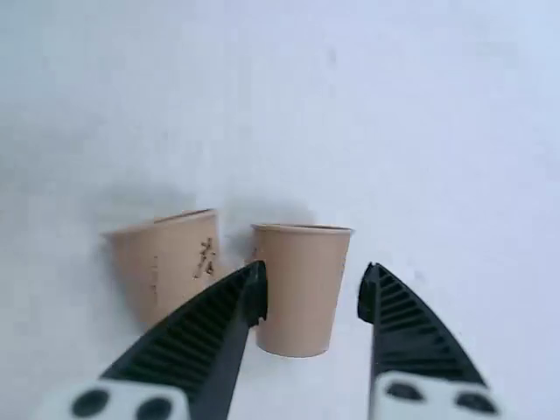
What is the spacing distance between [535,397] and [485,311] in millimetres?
98

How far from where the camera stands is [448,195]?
375mm

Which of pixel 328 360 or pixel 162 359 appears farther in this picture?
pixel 328 360

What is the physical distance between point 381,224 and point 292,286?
13.4 centimetres

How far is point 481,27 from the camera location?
419 mm

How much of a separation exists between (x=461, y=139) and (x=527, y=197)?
9.0cm

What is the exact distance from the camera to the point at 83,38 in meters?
0.31

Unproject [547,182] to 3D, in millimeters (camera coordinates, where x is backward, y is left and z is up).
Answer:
(-408, -265, 29)

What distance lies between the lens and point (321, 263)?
0.26 metres

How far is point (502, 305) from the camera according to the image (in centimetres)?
37.4

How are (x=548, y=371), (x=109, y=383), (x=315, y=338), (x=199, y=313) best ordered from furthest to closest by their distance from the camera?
(x=548, y=371)
(x=315, y=338)
(x=199, y=313)
(x=109, y=383)

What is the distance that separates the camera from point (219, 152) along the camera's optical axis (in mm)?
324

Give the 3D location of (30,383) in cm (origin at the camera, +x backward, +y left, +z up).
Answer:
(-26.6, 17.6, -11.7)

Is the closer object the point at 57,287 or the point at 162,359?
the point at 162,359

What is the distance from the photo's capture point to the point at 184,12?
0.34m

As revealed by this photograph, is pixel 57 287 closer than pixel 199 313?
No

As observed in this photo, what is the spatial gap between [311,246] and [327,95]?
0.17 metres

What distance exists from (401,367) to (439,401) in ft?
0.04

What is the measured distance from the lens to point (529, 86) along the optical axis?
16.71 inches

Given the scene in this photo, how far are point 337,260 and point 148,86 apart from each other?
204mm

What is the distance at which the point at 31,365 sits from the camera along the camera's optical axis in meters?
0.27

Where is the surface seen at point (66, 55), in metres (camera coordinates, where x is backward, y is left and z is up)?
(-0.304, 0.172, 0.119)

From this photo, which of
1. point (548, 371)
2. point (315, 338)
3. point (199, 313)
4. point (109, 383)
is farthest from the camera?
point (548, 371)
